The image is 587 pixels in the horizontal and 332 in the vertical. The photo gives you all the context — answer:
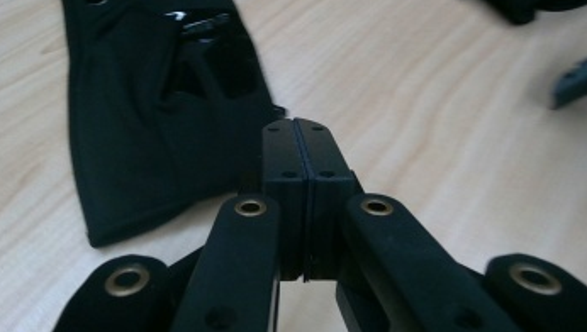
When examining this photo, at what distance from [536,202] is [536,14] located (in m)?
0.140

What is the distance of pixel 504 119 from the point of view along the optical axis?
0.207 metres

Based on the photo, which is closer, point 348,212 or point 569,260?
point 348,212

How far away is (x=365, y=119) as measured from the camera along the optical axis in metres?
0.196

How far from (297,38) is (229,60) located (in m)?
0.050

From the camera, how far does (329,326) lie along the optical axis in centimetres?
14.5

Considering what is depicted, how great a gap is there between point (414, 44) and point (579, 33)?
0.379 feet

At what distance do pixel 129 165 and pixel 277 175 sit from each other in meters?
0.095

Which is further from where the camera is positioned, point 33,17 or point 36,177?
point 33,17

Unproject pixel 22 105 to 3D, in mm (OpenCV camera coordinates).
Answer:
(-139, -31, 178)

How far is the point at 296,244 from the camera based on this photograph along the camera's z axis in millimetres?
90

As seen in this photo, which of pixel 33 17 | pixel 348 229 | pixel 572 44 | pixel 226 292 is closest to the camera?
pixel 226 292

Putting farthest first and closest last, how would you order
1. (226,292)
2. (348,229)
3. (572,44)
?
(572,44)
(348,229)
(226,292)

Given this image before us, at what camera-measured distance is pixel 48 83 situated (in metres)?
0.186

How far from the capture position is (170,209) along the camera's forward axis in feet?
0.491

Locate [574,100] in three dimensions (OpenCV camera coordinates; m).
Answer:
(0.149, -0.035, 0.204)

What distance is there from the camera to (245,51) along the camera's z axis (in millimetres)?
196

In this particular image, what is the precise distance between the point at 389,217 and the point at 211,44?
158 millimetres

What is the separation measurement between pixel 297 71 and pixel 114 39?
100mm

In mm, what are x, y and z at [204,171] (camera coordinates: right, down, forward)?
(-38, 3, 156)

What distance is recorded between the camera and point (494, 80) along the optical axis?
8.71 inches

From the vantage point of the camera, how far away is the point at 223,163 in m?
0.159
